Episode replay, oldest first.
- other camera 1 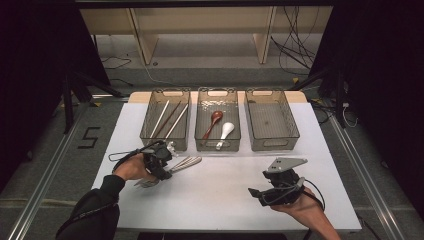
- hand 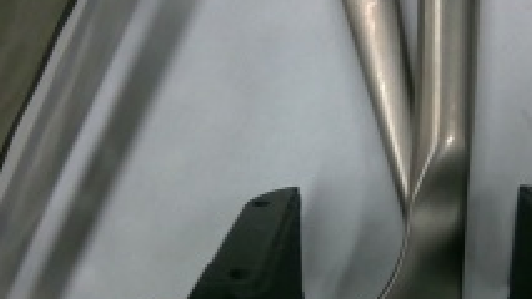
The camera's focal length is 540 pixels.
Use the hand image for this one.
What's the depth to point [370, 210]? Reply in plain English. Point [370, 210] appears at a camera distance of 109 mm.
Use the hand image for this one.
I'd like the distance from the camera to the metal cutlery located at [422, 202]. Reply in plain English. The scene depth at the metal cutlery located at [422, 202] is 99 mm.
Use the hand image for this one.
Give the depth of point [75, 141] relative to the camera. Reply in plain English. The range from the camera to point [75, 141] is 126 mm.
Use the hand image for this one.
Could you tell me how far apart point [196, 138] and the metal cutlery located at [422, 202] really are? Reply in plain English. The real-world distance between point [196, 138] and the metal cutlery located at [422, 202] is approximately 50 mm.
